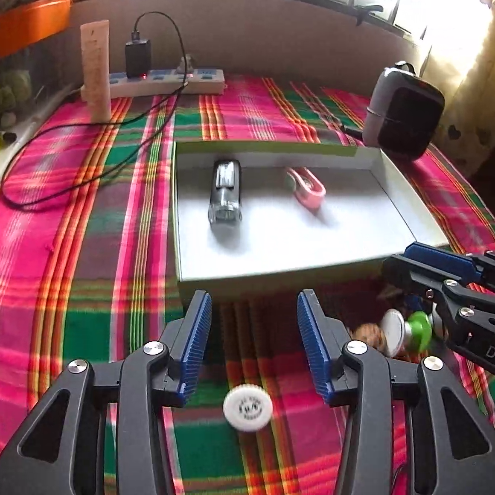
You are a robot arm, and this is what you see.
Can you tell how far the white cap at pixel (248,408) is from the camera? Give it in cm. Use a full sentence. Along the camera's viewing axis, the white cap at pixel (248,408) is 11.7 cm out.
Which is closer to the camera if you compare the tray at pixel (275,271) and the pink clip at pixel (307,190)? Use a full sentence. From the camera's viewpoint, the closer of the tray at pixel (275,271) and the pink clip at pixel (307,190) is the tray.
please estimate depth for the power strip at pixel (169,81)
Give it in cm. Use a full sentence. In this image, the depth of the power strip at pixel (169,81) is roughly 36.2 cm.
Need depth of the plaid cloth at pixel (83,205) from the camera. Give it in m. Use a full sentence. The z-distance from the camera to the plaid cloth at pixel (83,205) is 0.207 m.
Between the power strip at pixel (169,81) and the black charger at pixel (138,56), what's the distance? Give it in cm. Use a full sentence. Measured point to point, the power strip at pixel (169,81) and the black charger at pixel (138,56) are 7.6 cm apart.
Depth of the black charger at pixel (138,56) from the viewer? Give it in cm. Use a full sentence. The black charger at pixel (138,56) has a depth from the camera of 33.2 cm.
